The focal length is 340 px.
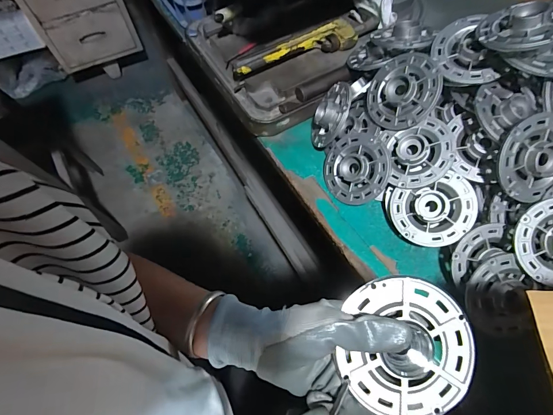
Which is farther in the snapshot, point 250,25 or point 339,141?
point 250,25

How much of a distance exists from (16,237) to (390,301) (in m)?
0.26

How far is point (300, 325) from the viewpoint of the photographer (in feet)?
0.81

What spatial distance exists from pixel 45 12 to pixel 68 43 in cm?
12.9

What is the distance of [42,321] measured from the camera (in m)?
0.18

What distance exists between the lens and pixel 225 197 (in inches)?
53.72

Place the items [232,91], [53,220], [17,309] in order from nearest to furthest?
[17,309]
[53,220]
[232,91]

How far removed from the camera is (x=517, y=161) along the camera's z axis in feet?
1.41

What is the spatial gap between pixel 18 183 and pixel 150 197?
1.25m

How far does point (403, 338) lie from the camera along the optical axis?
24.8cm

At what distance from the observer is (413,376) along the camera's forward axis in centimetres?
25.7

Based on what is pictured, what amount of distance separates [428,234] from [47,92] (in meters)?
1.89

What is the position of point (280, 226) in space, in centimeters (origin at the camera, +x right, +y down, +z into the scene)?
(1.2, 6.1, 106.9)

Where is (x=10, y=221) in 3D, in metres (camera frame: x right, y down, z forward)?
(-0.145, 0.008, 0.186)

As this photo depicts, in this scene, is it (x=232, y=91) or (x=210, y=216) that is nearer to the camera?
(x=232, y=91)

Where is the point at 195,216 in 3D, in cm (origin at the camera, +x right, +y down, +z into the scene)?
(-32.0, 3.7, 133.5)

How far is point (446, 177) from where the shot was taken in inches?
18.64

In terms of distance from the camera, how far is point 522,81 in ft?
1.50

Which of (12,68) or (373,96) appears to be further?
(12,68)

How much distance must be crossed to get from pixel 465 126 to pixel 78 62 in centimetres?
163.1

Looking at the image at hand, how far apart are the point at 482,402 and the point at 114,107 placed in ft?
5.69

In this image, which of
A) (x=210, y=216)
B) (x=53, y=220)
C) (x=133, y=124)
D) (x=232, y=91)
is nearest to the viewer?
(x=53, y=220)

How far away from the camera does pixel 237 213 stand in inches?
51.86
